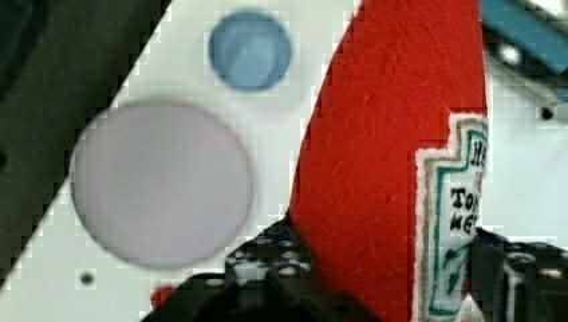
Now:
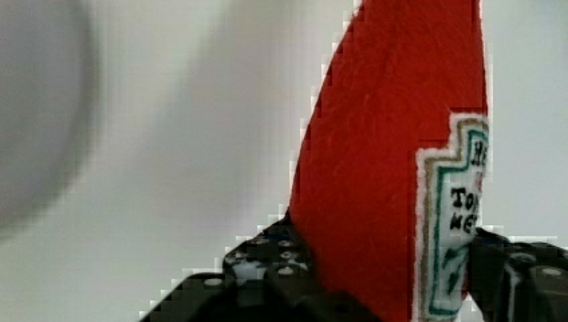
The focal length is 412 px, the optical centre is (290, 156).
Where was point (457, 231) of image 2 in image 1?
moved
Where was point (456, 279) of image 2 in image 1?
moved
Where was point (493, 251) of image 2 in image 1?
on the gripper
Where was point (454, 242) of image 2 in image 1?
moved
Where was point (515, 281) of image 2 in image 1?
on the gripper
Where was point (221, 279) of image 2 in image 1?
on the gripper
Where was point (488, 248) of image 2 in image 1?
on the gripper
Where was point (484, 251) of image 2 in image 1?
on the gripper
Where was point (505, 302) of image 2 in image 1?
on the gripper
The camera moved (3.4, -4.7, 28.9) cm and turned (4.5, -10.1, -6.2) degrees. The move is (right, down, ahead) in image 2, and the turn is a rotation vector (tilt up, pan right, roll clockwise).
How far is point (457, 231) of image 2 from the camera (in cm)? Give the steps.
In image 1: it moved, so can't triangulate
Estimated depth ≈ 13.5 cm
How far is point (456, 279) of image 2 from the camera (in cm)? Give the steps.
In image 1: it moved, so can't triangulate
Estimated depth ≈ 13.6 cm
